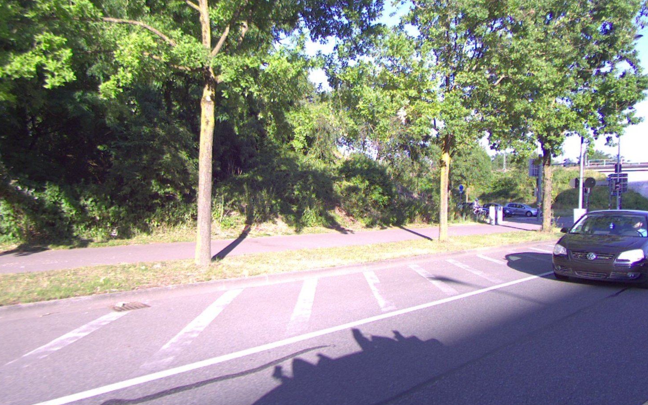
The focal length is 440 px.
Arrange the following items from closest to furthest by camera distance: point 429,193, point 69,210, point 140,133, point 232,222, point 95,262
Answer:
point 95,262, point 69,210, point 140,133, point 232,222, point 429,193

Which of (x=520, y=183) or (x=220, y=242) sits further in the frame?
(x=520, y=183)

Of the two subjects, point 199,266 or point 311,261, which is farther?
point 311,261

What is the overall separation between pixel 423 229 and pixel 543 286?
12.5 metres

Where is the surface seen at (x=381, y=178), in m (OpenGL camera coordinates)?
(3.17, 1.28, -24.85)

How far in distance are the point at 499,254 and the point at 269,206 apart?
9.52 meters

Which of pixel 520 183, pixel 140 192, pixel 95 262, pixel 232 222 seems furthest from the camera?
pixel 520 183

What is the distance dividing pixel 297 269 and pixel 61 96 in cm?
1007

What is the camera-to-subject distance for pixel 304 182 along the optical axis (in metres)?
20.9

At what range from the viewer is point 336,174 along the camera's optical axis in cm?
2505

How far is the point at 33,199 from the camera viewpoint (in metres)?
11.6

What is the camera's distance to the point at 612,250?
29.1ft

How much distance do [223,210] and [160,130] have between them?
14.8 ft

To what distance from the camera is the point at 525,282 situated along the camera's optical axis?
8894 mm

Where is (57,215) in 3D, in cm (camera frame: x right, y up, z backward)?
(-765, -36, -1198)

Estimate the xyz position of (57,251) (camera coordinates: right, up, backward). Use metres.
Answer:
(-6.56, -1.16, -10.28)

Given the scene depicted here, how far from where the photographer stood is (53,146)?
59.8 ft

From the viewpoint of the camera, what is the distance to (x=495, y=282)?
8838mm

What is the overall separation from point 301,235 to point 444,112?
6465 millimetres

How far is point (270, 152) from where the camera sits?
23.8m

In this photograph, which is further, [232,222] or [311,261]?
[232,222]

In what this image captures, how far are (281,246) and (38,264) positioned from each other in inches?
253

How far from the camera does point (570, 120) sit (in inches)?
855
